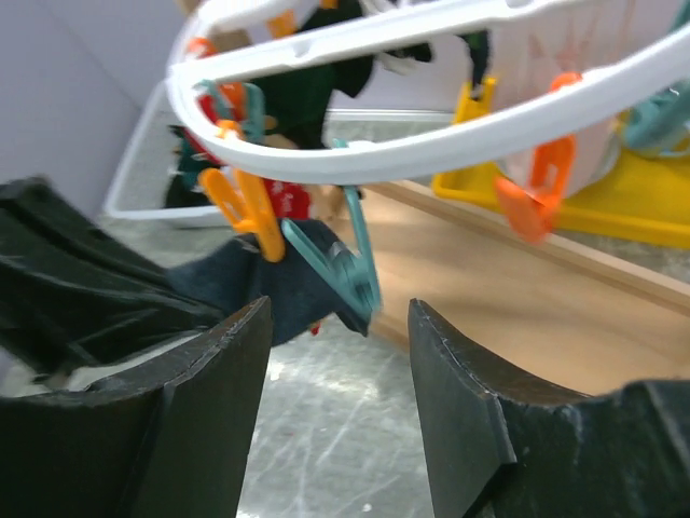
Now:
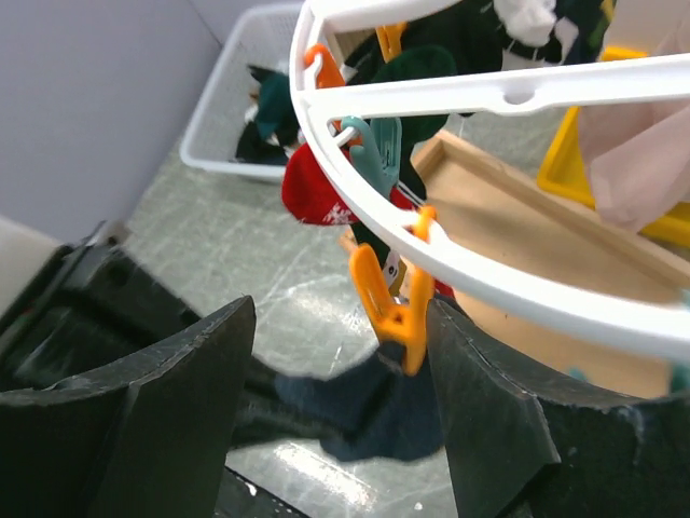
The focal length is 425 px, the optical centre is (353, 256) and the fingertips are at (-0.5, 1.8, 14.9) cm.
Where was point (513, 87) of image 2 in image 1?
[299, 48]
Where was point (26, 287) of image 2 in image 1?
out of view
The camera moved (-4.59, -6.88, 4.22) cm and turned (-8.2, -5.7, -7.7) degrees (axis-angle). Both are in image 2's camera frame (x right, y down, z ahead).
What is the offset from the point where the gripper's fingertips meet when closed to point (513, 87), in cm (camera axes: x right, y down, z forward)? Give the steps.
Match in image 1: (299, 48)
Lens distortion: small
Without the rotation = (299, 48) rotated by (8.2, 5.7, 7.7) degrees = (374, -35)
Shift in x = 374 - 513 = -139 px
Pixels from centre = 374 - 353 = 21 px
Depth = (focal length * move right - pixels from centre * move ahead) / shift = (425 * (-4.59) - 21 * 4.22) / (-139) = (-1950.75 - 88.62) / (-139) = -2039.37 / (-139) = 14.7 cm
Right of the camera = (x - centre x) * depth / focal length = (513 - 353) * 14.7 / 425 = 5.5 cm
Down from the camera = (y - centre y) * depth / focal length = (87 - 256) * 14.7 / 425 = -5.8 cm
From the fingertips = (right, down, depth) - fingertips = (5.5, -5.8, 14.7) - (-0.5, 1.8, 14.9) = (6.0, -7.6, -0.2) cm
Between the fingers? no
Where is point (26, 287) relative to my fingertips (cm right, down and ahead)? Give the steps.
Match in image 1: out of view, so can't triangulate
Depth ~ 15.0 cm
Right of the camera ~ -11.7 cm
Down from the camera ~ 1.1 cm
From the fingertips = (right, down, depth) - fingertips = (-11.7, 1.1, 15.0) - (-0.5, 1.8, 14.9) = (-11.2, -0.7, 0.1) cm
Between the fingers? no
